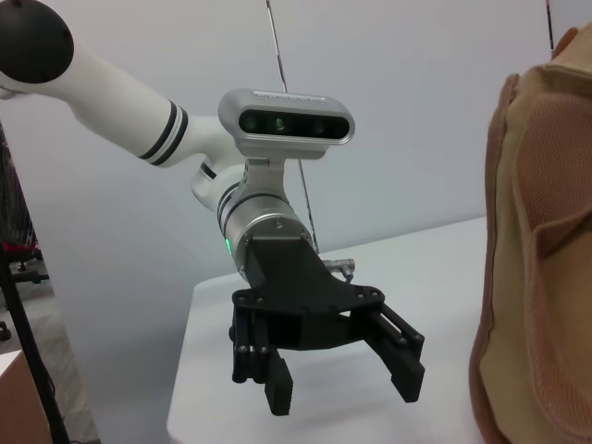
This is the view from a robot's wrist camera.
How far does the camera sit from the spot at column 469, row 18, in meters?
The camera is 0.804 m from the spot at column 469, row 18.
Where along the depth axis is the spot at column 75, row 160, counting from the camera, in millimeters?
818 mm or so.
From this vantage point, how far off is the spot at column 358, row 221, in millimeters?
It's roughly 843 mm from the lens.
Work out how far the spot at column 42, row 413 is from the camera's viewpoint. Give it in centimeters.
Close to 147.5 cm.
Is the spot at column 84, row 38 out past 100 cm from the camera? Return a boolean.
False
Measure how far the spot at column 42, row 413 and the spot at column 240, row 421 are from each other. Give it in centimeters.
It comes to 123.6 cm.
